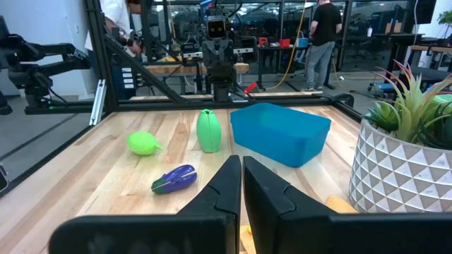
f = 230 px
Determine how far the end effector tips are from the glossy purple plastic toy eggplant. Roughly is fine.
roughly 0.27 metres
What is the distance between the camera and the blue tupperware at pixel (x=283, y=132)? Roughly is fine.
roughly 0.42 metres
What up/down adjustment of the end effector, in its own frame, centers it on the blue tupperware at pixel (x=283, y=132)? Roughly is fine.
down 0.10 metres
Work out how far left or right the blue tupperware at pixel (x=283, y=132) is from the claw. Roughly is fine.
right 0.10 metres
